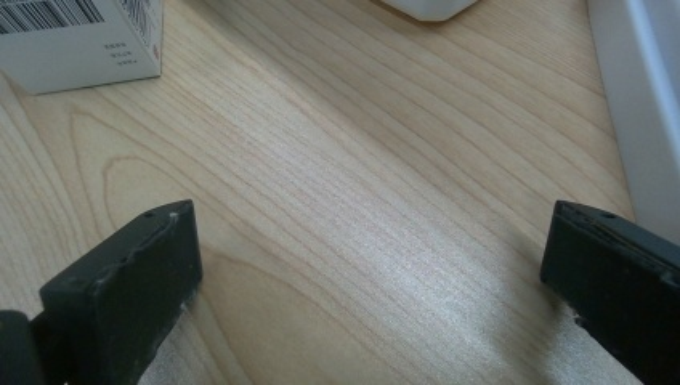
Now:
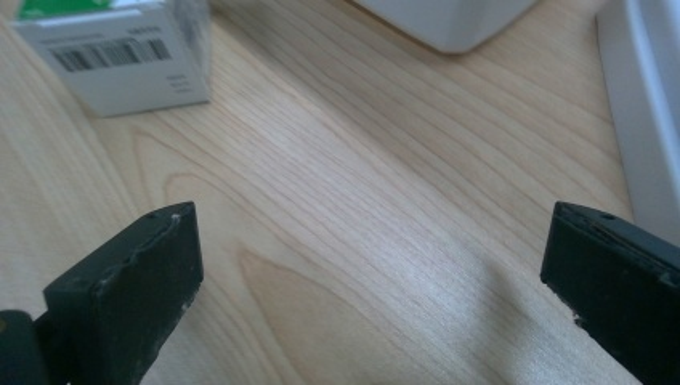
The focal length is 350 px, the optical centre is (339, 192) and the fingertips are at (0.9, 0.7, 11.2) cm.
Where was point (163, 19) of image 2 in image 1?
out of view
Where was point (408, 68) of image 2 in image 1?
[382, 38]
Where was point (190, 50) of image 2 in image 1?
[129, 14]
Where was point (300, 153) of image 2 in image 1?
[261, 132]
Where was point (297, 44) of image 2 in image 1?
[260, 13]
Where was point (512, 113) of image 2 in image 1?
[496, 85]
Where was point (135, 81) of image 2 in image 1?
[67, 50]
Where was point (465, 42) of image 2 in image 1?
[445, 10]
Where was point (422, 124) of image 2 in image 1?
[398, 99]
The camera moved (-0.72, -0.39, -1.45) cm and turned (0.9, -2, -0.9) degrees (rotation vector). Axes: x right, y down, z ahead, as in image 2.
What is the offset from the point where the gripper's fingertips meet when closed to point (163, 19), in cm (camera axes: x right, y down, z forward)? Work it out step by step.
Same point in image 1: out of view, so can't triangulate
Depth ≈ 11.2 cm
Right of the camera = (x - centre x) × depth / focal length = (163 - 339) × 11.2 / 350 = -5.6 cm
Down from the camera = (y - centre y) × depth / focal length = (19 - 192) × 11.2 / 350 = -5.5 cm
Offset = (right, down, depth) - fingertips = (-5.6, -5.5, 11.2) - (0.9, 0.7, 11.2) = (-6.5, -6.2, 0.0) cm
If I closed now, would that point be between the fingertips? no
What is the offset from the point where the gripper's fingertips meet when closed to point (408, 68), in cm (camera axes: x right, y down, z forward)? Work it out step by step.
Same point in image 1: (382, 38)
Lens distortion: small
Corrected for the turn = (382, 38) rotated by (-0.9, 2, 0.9) degrees = (396, 45)
Parallax in y = 45 - 68 = -23 px
Pixels from centre = 45 - 192 = -147 px
Depth = (focal length × move down - pixels from centre × move ahead) / parallax = (350 × (-0.39) - (-147) × (-1.45)) / (-23) = (-136.5 - 213.15) / (-23) = -349.65 / (-23) = 15.2 cm
Right of the camera = (x - centre x) × depth / focal length = (408 - 339) × 15.2 / 350 = 3.0 cm
Down from the camera = (y - centre y) × depth / focal length = (68 - 192) × 15.2 / 350 = -5.4 cm
Offset = (right, down, depth) - fingertips = (3.0, -5.4, 15.2) - (0.9, 0.7, 11.2) = (2.1, -6.1, 4.0) cm
If I closed now, would that point be between the fingertips? no
